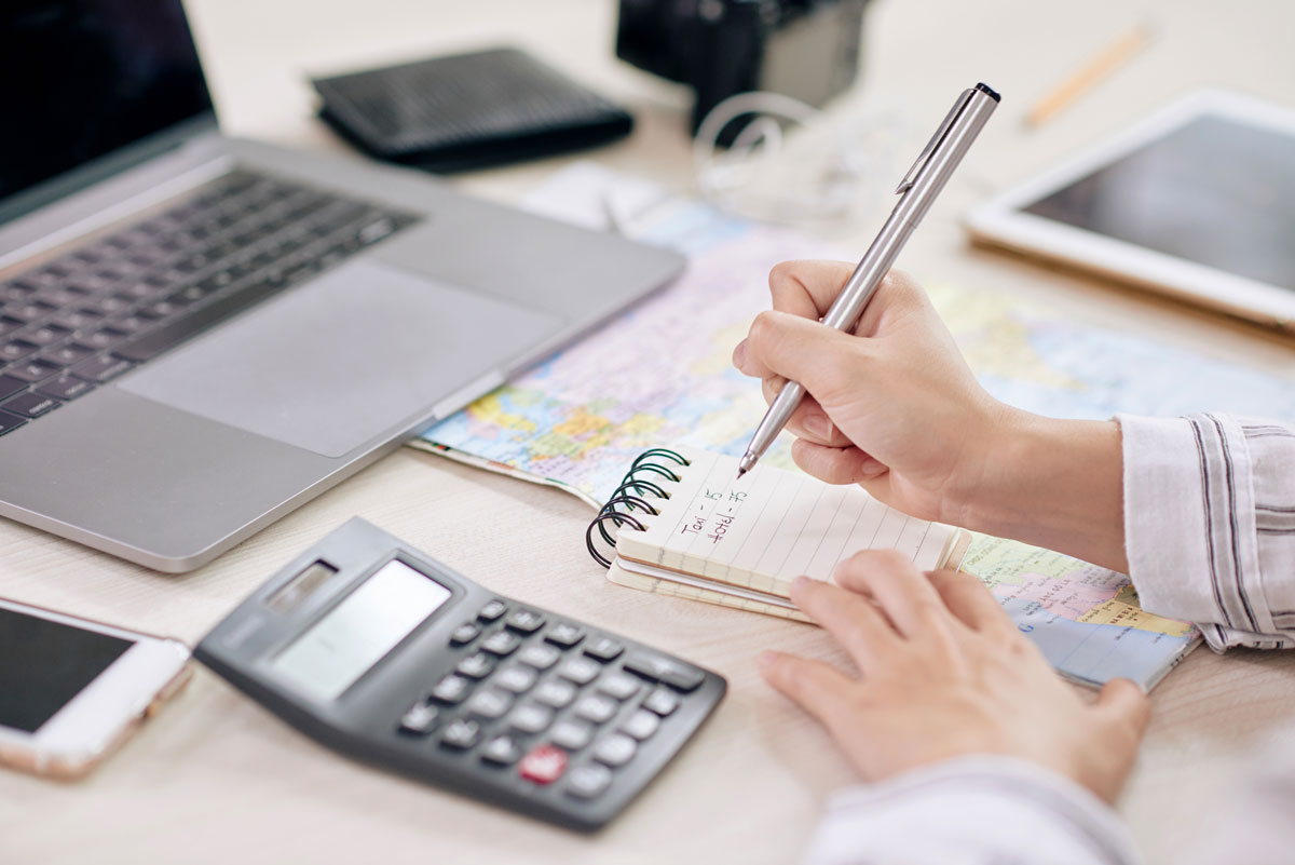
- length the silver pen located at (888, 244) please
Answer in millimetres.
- About 136 mm.
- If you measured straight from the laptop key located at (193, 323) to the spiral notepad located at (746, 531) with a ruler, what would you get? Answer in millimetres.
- About 211 mm.
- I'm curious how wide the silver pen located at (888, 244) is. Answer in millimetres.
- About 8 mm.
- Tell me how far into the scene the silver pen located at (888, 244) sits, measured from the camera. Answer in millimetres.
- About 486 mm.
